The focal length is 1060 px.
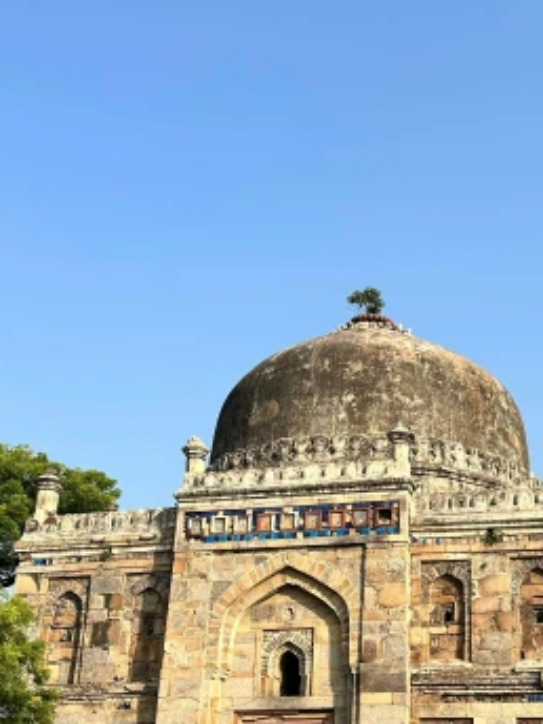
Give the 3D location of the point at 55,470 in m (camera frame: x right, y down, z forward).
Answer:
(-4.91, 2.55, 24.98)

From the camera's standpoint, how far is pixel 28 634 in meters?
20.4

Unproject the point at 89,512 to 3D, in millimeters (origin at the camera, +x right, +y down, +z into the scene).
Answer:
(-3963, 3339, 23655)

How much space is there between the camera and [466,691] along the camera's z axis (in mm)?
17479

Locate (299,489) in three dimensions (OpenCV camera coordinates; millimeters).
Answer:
(528, 2385, 19757)

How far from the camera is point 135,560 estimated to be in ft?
67.5

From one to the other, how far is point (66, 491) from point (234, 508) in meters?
6.73

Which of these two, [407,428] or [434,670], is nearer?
[434,670]

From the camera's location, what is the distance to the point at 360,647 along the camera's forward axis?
59.0 ft

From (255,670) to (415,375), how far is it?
27.1 feet

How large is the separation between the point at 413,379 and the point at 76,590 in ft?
28.5

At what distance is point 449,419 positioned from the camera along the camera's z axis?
23.7 metres

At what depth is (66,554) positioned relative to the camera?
69.2 ft

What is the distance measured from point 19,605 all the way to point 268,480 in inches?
195

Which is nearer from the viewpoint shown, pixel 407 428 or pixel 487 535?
pixel 487 535

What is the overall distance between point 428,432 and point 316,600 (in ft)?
18.6

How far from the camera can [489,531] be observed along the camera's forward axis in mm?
18899

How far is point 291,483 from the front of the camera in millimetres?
19869

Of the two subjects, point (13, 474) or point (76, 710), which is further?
point (13, 474)

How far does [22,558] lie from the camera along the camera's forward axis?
21349 mm

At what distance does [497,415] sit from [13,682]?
1264 centimetres
